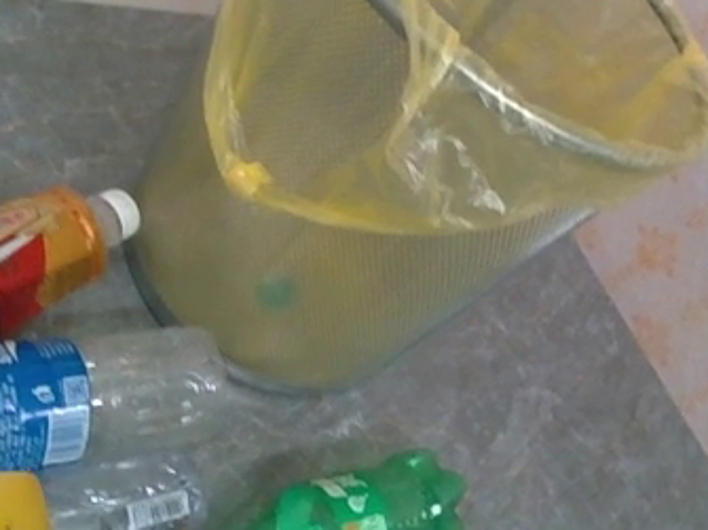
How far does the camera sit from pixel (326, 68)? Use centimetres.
around 34.3 centimetres
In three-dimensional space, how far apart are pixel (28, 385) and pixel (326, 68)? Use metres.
around 0.196 metres
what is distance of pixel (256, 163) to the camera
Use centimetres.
around 38.8 centimetres
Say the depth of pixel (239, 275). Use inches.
around 18.0 inches
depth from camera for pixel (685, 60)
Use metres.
around 0.446 metres
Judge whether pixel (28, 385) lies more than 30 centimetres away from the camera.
yes
